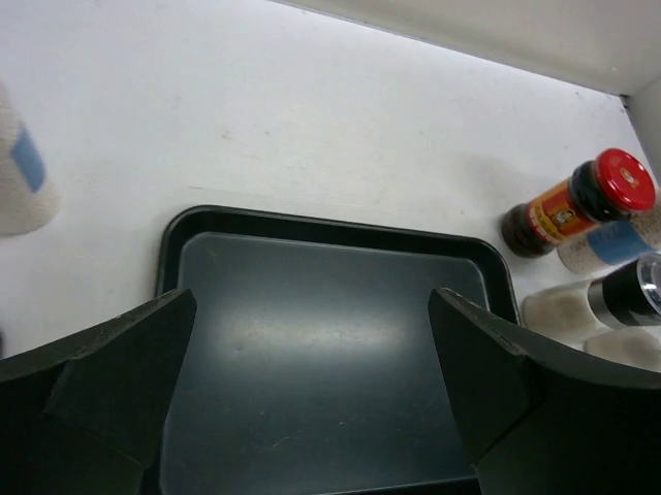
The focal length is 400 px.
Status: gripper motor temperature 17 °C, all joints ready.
If you stretched a string from the spot at x=345, y=387 straight to the point near x=620, y=299, how long would it be? Answer in cm. Tell me briefly.
It comes to 24.7 centimetres.
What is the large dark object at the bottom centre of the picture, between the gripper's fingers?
It is an empty black tray.
How far is the tray near x=331, y=229 from where the picture was taken? Answer in cm. Tell me briefly.
The depth is 37.1 centimetres.
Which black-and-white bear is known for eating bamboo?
The giant panda
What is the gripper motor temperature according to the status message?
17 °C
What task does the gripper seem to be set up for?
Probably picking up and moving containers
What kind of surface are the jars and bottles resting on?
They are resting on a white surface.
